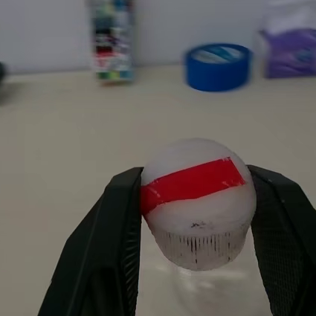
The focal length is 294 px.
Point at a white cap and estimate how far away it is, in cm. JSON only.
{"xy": [198, 202], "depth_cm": 7.5}
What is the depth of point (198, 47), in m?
0.55
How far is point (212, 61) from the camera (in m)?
0.51
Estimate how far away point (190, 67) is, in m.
0.51
